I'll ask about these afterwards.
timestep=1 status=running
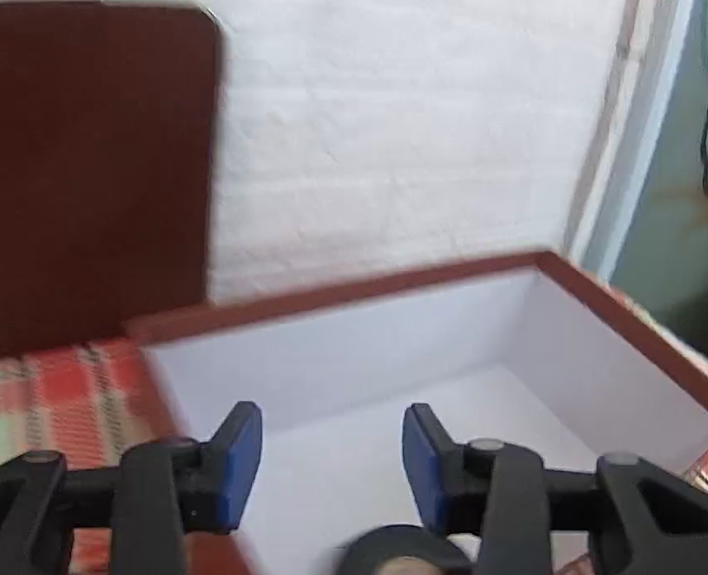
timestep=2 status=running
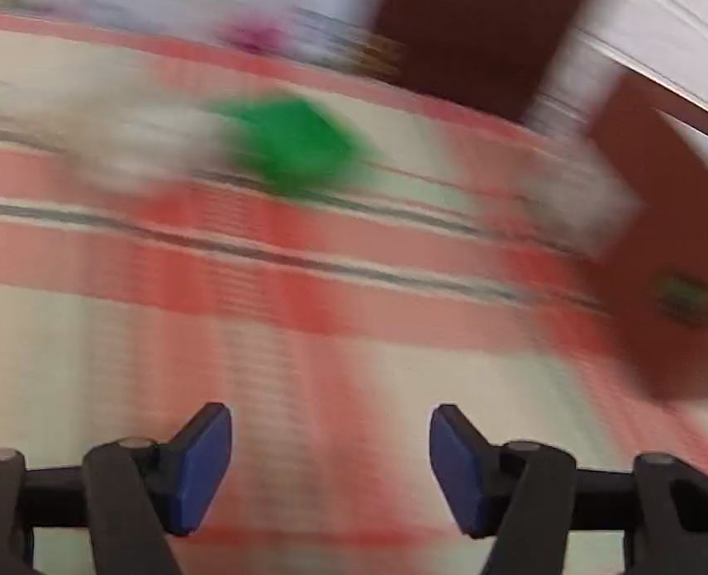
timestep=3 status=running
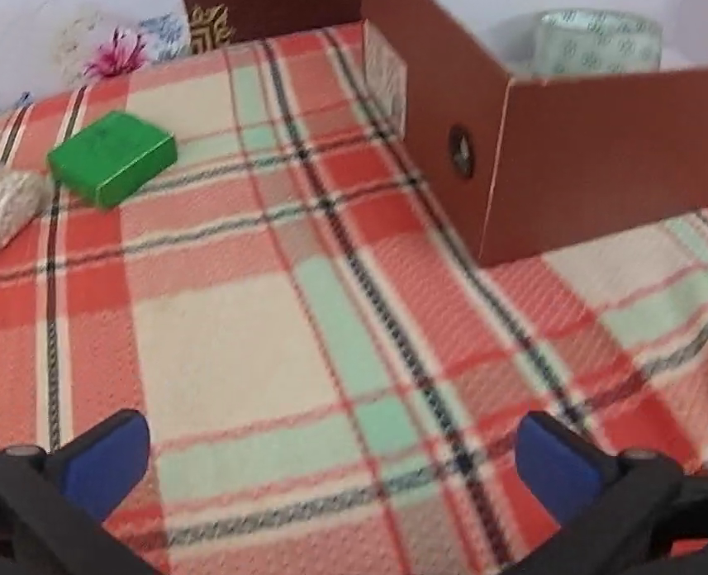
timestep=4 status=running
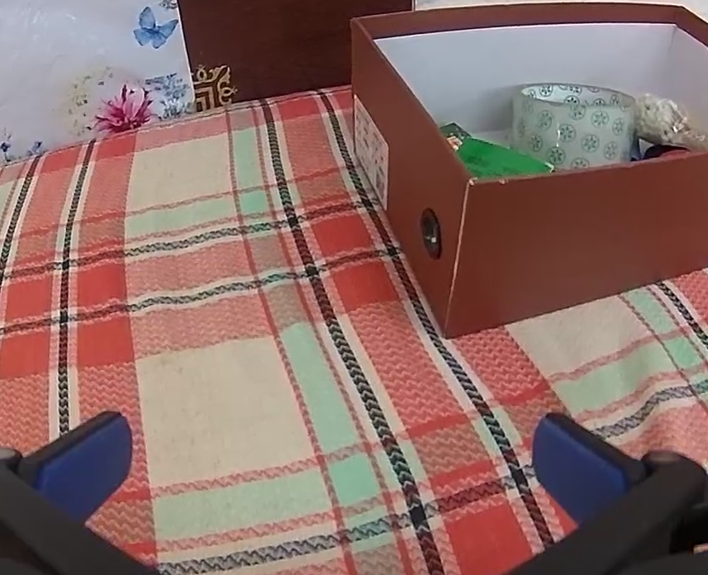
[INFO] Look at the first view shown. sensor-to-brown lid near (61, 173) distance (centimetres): 33.6
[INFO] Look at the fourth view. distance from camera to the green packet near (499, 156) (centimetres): 35.3
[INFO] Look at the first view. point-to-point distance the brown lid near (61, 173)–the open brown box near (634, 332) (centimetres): 35.8
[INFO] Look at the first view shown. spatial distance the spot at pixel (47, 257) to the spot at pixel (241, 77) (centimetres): 17.6
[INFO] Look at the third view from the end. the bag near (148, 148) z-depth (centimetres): 22.6
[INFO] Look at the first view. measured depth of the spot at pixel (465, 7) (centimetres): 47.2
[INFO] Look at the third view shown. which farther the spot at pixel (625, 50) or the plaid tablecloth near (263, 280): spot at pixel (625, 50)
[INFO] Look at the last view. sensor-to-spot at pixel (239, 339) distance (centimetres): 31.1
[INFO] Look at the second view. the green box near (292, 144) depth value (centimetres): 27.9
